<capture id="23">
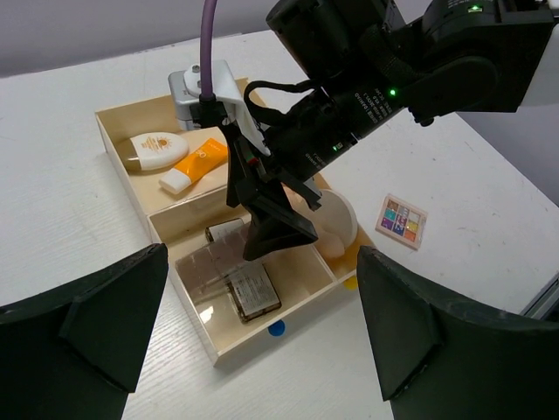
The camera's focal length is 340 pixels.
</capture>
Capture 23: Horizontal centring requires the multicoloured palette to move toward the left.
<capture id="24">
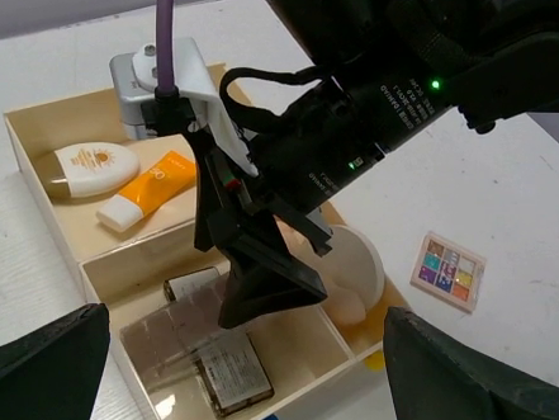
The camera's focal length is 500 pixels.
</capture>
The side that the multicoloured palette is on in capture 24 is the right.
